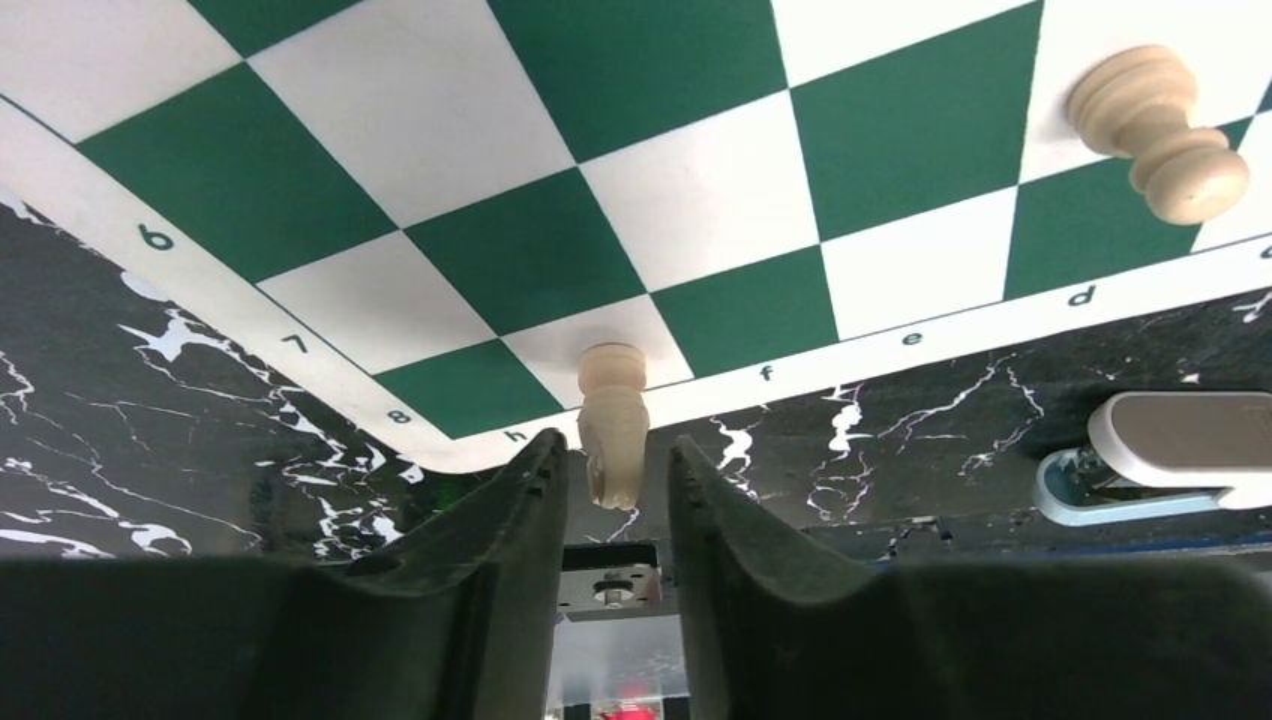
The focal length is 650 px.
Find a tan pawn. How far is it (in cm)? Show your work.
Position in the image: (1133, 98)
Edge pixels: (1100, 65), (1226, 209)
Apparent span = sqrt((1226 - 1100)^2 + (209 - 65)^2) = 191 px
Actual span: about 2.9 cm
Distance = focal length * actual span / apparent span = 650 * 2.9 / 191 = 9.9 cm
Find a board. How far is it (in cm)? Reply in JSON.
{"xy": [443, 191], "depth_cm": 11.6}
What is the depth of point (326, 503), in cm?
22.7
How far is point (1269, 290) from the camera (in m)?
0.153
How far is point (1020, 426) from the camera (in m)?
0.203
